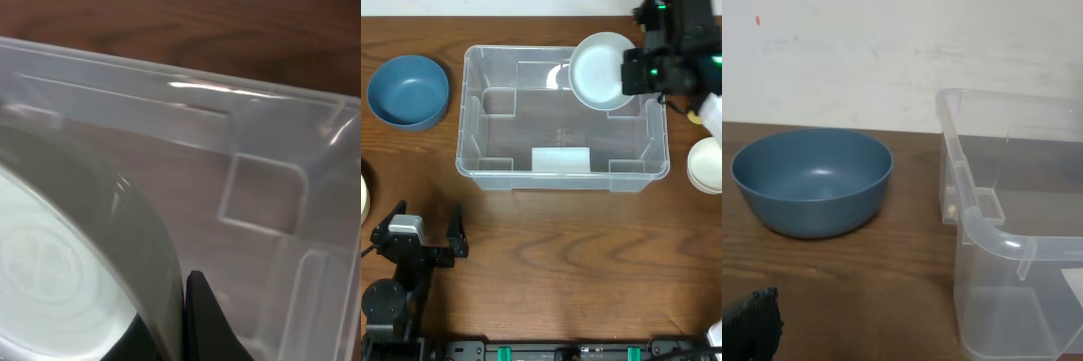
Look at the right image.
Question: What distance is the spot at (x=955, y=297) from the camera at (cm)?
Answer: 27 centimetres

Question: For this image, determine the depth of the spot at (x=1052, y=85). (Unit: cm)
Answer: 55 centimetres

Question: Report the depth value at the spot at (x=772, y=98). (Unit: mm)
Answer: 590 millimetres

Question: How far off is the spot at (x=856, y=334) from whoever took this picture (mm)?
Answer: 263 millimetres

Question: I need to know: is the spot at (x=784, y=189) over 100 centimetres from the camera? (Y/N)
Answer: N

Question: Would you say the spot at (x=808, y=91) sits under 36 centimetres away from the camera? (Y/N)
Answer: N

